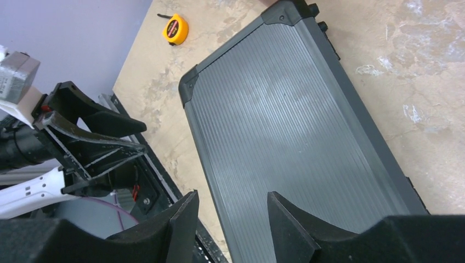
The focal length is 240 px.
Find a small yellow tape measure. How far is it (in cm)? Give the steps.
Pixel: (176, 28)
Opposite edges: (171, 16), (179, 44)
Size in pixels = √((179 − 171)² + (44 − 16)²) = 29 px
True size ≈ 6.3 cm
Distance from the camera = focal length × true size / size in pixels = 240 × 6.3 / 29 = 52.1 cm
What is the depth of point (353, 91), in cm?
23.3
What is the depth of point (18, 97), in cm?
25.1
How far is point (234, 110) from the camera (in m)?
0.306
